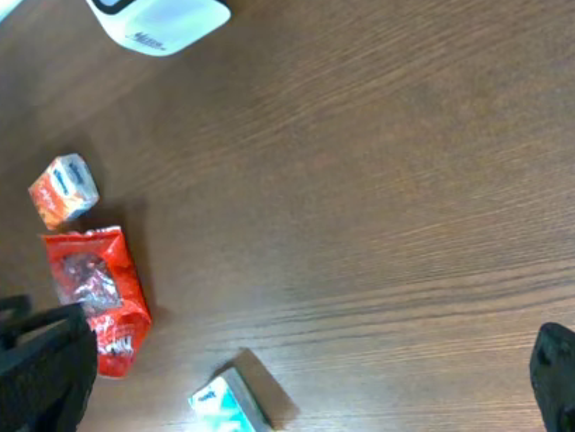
> Is the separation between the small orange box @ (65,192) and the tool tip below 30 centimetres? Answer yes or no.
No.
